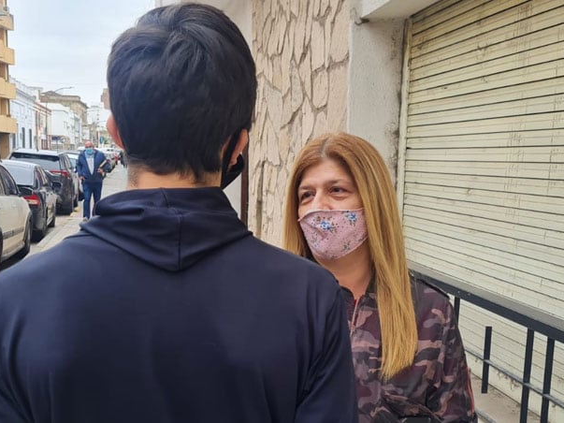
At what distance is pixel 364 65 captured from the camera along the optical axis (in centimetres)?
375

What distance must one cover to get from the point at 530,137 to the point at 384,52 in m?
1.43

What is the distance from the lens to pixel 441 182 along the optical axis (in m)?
3.49

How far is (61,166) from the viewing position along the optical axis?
15317 mm

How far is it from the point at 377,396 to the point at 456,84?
7.58ft

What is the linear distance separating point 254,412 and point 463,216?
2622mm

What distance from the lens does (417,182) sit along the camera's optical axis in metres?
3.77

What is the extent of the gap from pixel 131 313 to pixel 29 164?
39.0 feet

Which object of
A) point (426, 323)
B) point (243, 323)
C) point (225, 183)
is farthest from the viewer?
point (426, 323)

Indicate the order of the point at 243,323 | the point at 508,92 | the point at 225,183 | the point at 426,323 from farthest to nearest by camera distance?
the point at 508,92
the point at 426,323
the point at 225,183
the point at 243,323

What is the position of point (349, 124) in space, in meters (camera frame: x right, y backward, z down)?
(0.47, -3.80, -0.61)

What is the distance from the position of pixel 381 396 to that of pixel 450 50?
244 centimetres

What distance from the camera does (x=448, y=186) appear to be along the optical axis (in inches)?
135

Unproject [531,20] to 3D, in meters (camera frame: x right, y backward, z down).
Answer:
(1.27, -2.74, -0.97)

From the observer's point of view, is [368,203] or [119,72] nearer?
[119,72]

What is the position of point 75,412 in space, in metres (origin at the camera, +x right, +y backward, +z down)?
(-0.36, -0.93, 0.35)

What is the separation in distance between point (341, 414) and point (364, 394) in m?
0.70

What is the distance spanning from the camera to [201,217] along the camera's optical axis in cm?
99

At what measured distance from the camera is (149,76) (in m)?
0.97

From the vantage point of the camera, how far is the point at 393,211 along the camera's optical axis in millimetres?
1907

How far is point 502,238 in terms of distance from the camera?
116 inches

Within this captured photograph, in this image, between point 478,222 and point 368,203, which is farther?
point 478,222

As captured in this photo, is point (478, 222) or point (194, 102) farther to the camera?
point (478, 222)
